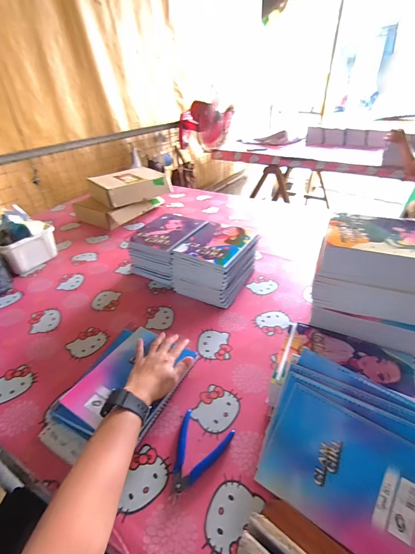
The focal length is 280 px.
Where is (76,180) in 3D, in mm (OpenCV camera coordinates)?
(-688, -510, 1474)

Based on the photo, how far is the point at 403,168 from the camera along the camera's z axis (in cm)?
158.5

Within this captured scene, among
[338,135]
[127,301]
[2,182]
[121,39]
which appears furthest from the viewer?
[338,135]

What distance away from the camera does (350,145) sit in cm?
231.8

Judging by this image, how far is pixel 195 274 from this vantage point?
2.238 feet

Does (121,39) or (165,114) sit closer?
(121,39)

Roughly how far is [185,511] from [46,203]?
1440 mm

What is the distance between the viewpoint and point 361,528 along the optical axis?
1.134ft

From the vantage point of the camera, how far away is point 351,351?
0.501 meters

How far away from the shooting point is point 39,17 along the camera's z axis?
1.235 m

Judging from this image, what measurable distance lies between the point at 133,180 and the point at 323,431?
3.477 ft

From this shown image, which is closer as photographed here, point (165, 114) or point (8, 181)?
point (8, 181)

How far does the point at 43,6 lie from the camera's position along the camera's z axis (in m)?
1.238

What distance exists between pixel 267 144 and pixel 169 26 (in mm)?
1040

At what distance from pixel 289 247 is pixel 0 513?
1158 mm

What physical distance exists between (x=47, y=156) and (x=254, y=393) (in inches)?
54.05

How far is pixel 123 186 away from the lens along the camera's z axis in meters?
1.029

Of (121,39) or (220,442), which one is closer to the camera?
(220,442)

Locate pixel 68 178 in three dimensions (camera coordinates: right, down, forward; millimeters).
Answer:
(-705, -500, 1418)

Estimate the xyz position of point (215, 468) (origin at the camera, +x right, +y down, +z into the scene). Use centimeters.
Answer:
(1.1, 28.3, 41.3)

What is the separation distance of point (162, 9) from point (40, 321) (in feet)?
6.808

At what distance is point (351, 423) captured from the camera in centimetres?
39.5

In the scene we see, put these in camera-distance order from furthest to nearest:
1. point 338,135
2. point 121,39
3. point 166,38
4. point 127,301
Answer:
point 338,135 → point 166,38 → point 121,39 → point 127,301
